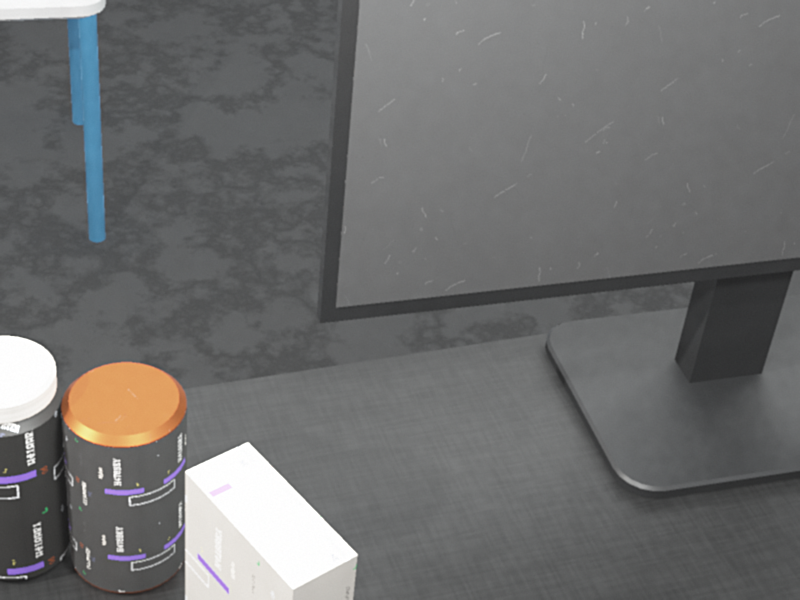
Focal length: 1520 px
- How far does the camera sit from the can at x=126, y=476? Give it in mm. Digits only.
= 802
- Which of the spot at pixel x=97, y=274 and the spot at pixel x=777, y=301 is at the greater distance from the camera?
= spot at pixel x=97, y=274
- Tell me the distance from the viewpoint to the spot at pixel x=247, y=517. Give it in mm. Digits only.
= 689
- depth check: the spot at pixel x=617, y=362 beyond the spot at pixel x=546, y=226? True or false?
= True
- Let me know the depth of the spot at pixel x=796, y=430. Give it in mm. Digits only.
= 1007
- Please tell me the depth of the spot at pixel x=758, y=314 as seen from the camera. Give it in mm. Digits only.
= 1012
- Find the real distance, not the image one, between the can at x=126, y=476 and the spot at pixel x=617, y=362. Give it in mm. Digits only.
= 385
